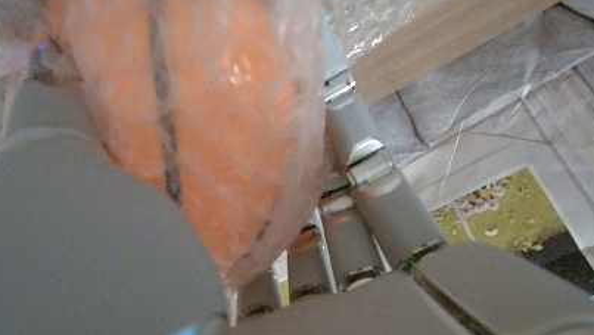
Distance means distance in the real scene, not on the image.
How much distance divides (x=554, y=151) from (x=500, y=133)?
0.179 feet

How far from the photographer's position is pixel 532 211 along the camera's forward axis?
374 mm

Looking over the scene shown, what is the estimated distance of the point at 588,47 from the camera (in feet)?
1.387

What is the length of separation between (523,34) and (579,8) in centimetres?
5.7

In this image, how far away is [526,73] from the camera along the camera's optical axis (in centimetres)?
43.6

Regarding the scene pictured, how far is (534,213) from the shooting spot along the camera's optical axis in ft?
1.222

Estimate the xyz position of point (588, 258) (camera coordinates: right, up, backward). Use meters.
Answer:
(0.281, -0.084, -0.339)

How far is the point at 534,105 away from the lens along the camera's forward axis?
42.1cm

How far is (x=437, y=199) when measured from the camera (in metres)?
0.403

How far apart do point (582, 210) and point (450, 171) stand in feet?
0.411

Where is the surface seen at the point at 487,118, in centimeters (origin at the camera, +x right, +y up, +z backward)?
(22.5, 5.0, -42.8)

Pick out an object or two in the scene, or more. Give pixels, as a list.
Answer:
- wrapped ball (195, 102)

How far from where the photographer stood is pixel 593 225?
35.1 centimetres

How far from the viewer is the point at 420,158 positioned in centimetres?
42.9
